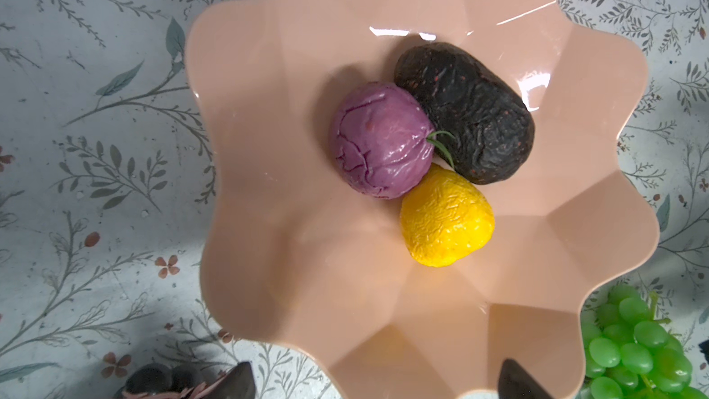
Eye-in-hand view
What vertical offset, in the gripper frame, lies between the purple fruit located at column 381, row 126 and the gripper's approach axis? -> Looks like 0.054 m up.
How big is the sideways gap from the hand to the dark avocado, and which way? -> Should be 0.051 m to the right.
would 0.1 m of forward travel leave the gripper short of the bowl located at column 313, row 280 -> no
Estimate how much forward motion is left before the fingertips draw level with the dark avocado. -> 0.102 m more.
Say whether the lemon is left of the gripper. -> no
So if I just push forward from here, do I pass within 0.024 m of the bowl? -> no
